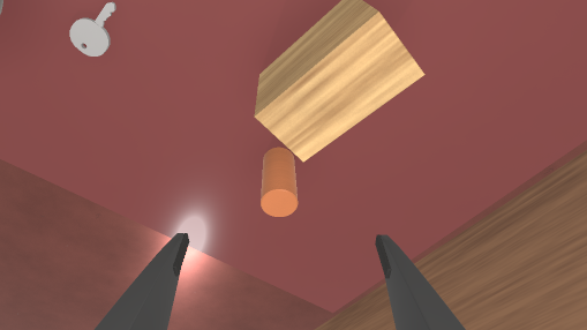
Is my hand nearer to the key or to the cylinder? Answer: the cylinder
Required end-effector translation to the block (millimeters)? Answer: right 27 millimetres, then up 50 millimetres, then forward 65 millimetres
Which way, and how far, should the hand shift sideways to be centered on the spot at (61, 128) (millimeters)? Answer: left 187 millimetres
